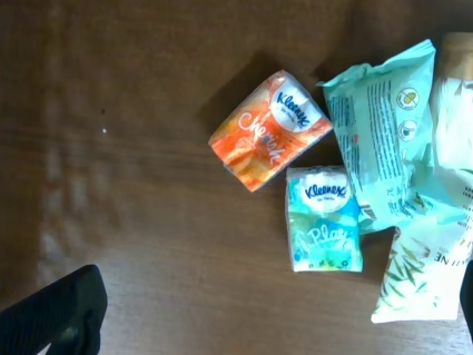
Q: Let me know the depth of the green wipes pouch at (x=323, y=208).
(a) 12.8cm
(b) 25.3cm
A: b
Q: How far in front of the tool tip does the orange packet at (x=278, y=122) sit along the tool axis, ignoring sideways offset?
(a) 27.8cm
(b) 9.6cm
(c) 16.3cm
(d) 47.5cm
A: c
Q: Should the hand be moved left or right to match up with the green wipes pouch at (x=323, y=208)?
(a) right
(b) left
A: a
